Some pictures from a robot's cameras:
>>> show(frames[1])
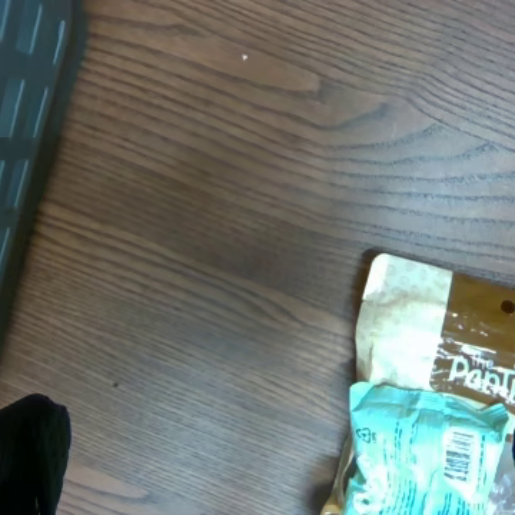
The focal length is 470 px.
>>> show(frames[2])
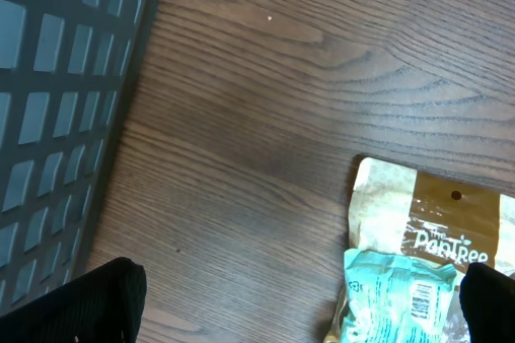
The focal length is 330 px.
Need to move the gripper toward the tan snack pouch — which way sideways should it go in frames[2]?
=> Right
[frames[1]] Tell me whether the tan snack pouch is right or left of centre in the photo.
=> Right
